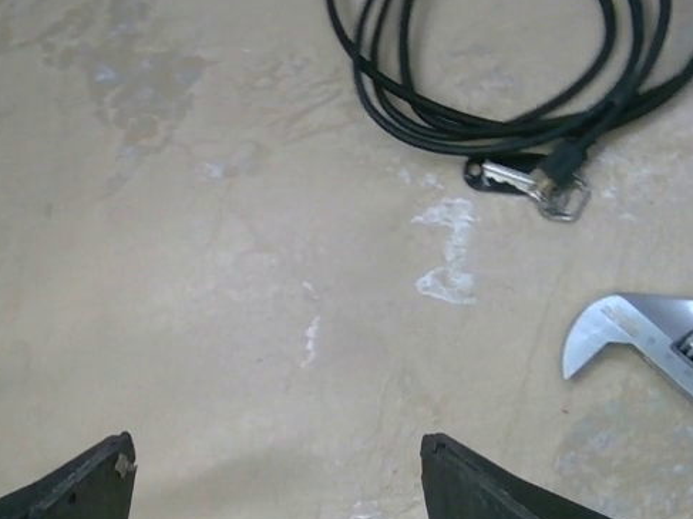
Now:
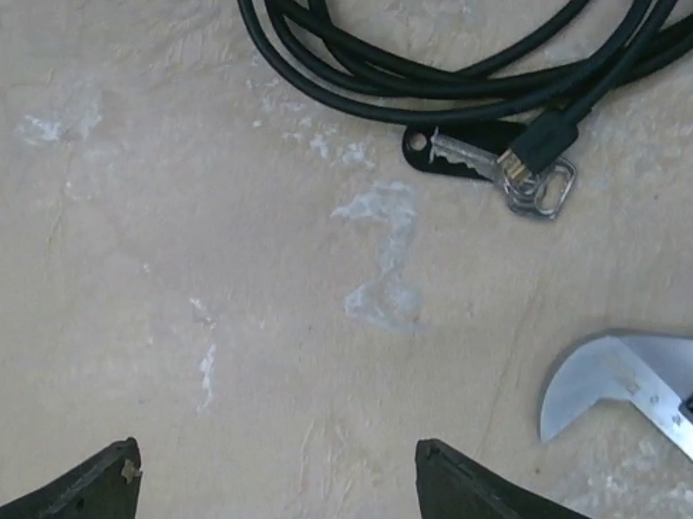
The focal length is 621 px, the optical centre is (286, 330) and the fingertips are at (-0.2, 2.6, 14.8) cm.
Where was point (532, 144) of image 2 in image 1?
[553, 163]
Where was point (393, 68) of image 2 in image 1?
[457, 119]
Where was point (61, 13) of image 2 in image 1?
[233, 97]
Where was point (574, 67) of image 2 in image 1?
[581, 114]
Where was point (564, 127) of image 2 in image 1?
[575, 151]
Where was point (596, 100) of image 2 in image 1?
[598, 135]
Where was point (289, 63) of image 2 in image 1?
[386, 119]
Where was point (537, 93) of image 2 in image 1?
[555, 129]
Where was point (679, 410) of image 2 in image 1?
[670, 348]
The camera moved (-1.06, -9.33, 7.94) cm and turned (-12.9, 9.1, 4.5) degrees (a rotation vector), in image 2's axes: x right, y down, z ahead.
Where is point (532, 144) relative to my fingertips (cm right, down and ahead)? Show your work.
Match in image 1: (553, 163)
Lens distortion: small
Corrected for the turn = (553, 163) rotated by (12.9, -9.1, -4.5) degrees = (442, -4)
Parallax in y = -4 − 144 = -148 px
Pixels from centre = -4 − 330 = -334 px
Depth = (focal length × move down − pixels from centre × move ahead) ÷ parallax = (621 × (-9.33) − (-334) × 7.94) ÷ (-148) = (-5793.93 − (-2651.96)) ÷ (-148) = -3141.97 ÷ (-148) = 21.2 cm
Right of the camera = (x − centre x) × depth ÷ focal length = (532 − 286) × 21.2 ÷ 621 = 8.4 cm
Down from the camera = (y − centre y) × depth ÷ focal length = (144 − 330) × 21.2 ÷ 621 = -6.3 cm
From the fingertips = (right, down, depth) − fingertips = (8.4, -6.3, 21.2) − (-0.2, 2.6, 14.8) = (8.6, -8.9, 6.4) cm
Between the fingers? no
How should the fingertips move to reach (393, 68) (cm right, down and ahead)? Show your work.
Match in image 1: (457, 119)
Lens distortion: small
Corrected for the turn = (457, 119) rotated by (12.9, -9.1, -4.5) degrees = (343, -54)
Parallax in y = -54 − 68 = -122 px
Pixels from centre = -54 − 330 = -384 px
Depth = (focal length × move down − pixels from centre × move ahead) ÷ parallax = (621 × (-9.33) − (-384) × 7.94) ÷ (-122) = (-5793.93 − (-3048.96)) ÷ (-122) = -2744.97 ÷ (-122) = 22.5 cm
Right of the camera = (x − centre x) × depth ÷ focal length = (393 − 286) × 22.5 ÷ 621 = 3.9 cm
Down from the camera = (y − centre y) × depth ÷ focal length = (68 − 330) × 22.5 ÷ 621 = -9.5 cm
From the fingertips = (right, down, depth) − fingertips = (3.9, -9.5, 22.5) − (-0.2, 2.6, 14.8) = (4.1, -12.1, 7.7) cm
Between the fingers? no
